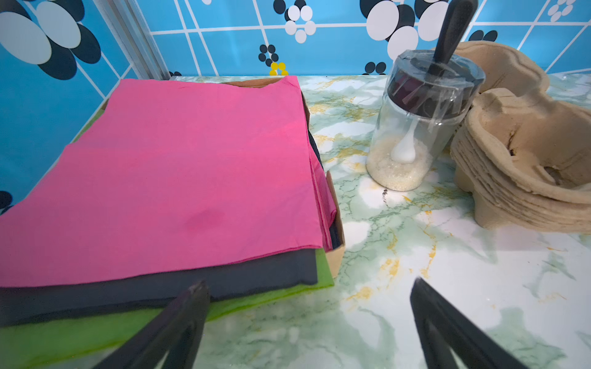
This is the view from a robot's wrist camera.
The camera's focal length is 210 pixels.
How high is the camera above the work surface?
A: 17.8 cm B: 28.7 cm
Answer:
A
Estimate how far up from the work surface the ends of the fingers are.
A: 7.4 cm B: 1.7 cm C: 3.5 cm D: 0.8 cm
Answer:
A
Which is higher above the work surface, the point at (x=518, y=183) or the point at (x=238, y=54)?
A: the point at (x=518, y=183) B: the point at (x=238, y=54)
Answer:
A
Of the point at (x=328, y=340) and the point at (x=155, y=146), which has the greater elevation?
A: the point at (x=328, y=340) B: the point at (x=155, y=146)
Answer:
B
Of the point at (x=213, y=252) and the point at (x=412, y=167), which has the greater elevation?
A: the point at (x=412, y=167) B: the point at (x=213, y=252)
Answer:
B
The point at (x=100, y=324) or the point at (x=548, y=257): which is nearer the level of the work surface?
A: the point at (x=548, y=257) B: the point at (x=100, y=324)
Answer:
A
